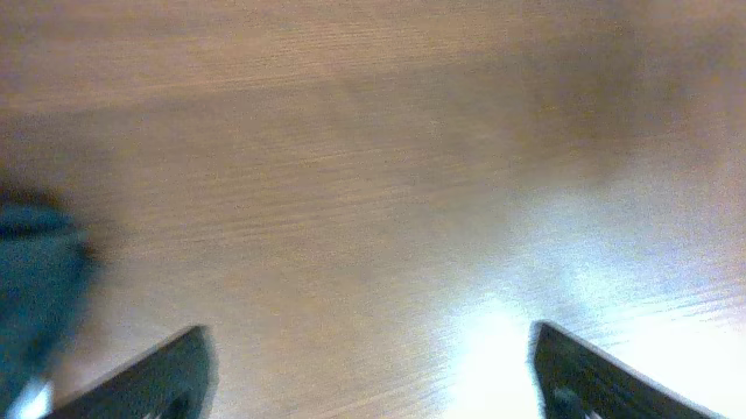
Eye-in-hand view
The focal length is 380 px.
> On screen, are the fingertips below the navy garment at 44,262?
Yep.
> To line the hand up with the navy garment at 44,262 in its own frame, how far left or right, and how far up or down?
Move the gripper 20 cm left and 6 cm down.
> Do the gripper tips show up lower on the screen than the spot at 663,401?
Nope.
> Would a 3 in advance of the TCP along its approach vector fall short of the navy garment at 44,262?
Yep.
